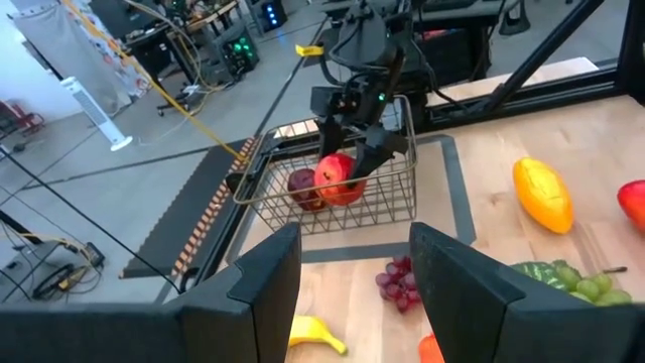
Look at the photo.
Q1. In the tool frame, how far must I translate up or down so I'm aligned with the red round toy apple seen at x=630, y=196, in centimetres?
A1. The TCP, moving up or down in the gripper's frame to center on the red round toy apple seen at x=630, y=196, needs to go 8.3 centimetres down.

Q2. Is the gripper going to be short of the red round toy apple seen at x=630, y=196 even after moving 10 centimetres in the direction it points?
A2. yes

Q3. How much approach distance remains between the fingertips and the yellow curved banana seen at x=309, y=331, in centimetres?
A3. Depth-wise, along the approach, the yellow curved banana seen at x=309, y=331 lies in front of the fingers by 21.7 centimetres.

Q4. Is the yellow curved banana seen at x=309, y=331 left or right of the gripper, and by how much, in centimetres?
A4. The side-to-side move that centers the gripper on the yellow curved banana seen at x=309, y=331 is 2.9 centimetres left.

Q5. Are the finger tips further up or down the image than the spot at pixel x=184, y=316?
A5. In the image, the finger tips appear further up.

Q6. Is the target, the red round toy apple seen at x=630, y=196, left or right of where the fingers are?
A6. In this image, the red round toy apple seen at x=630, y=196 sits on the gripper's right.

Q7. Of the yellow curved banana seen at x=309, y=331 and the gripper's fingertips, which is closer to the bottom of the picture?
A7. The yellow curved banana seen at x=309, y=331 is nearer the bottom of the picture than the gripper's fingertips.

